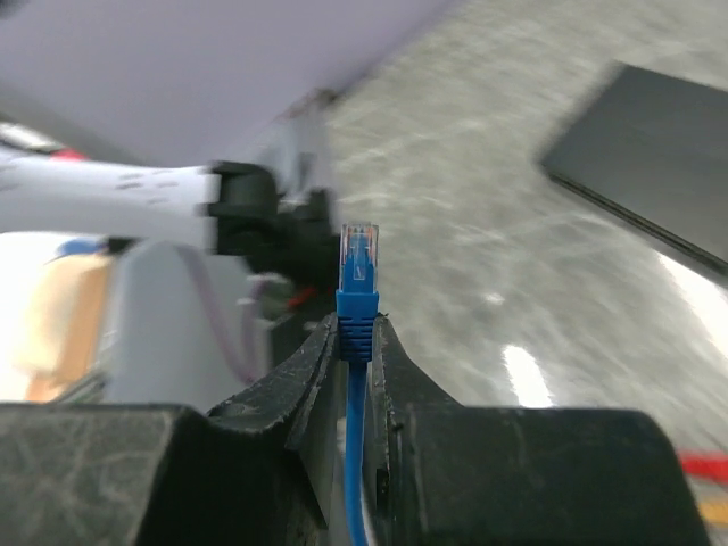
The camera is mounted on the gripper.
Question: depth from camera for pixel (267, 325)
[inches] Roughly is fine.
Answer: About 21 in.

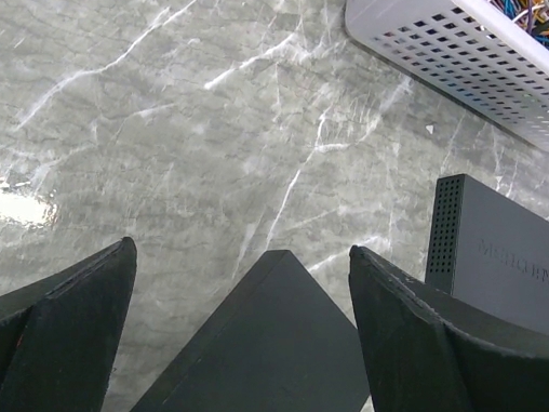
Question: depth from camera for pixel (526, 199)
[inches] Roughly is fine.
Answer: About 16 in.

